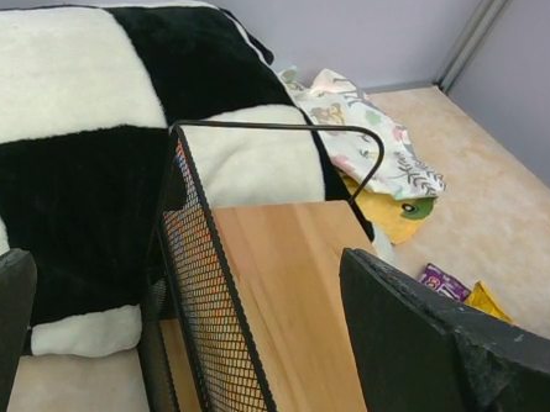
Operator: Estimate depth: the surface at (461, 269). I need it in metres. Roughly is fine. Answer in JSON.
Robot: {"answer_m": 0.68}
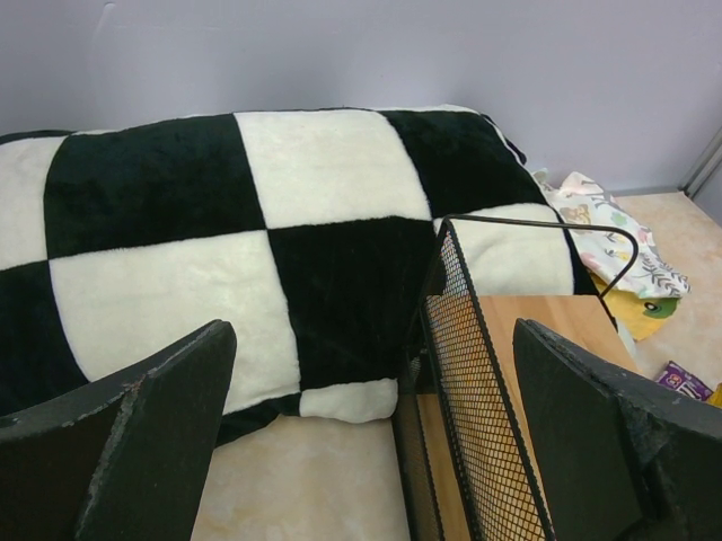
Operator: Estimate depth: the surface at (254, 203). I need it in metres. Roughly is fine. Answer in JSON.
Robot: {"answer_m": 0.39}
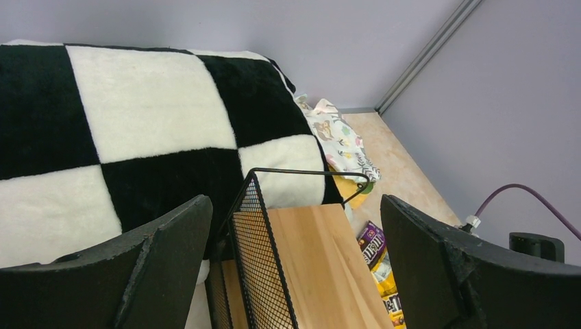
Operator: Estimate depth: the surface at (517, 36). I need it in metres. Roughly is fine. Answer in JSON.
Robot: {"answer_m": 0.69}
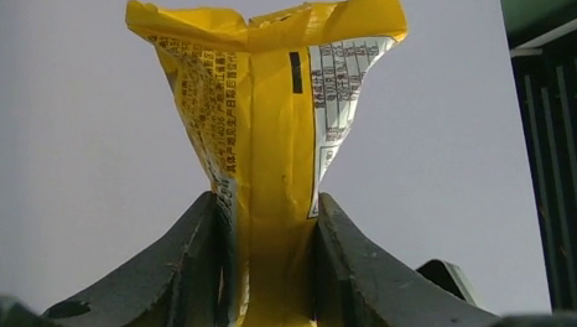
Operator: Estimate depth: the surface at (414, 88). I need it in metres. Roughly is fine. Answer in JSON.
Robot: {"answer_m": 0.98}
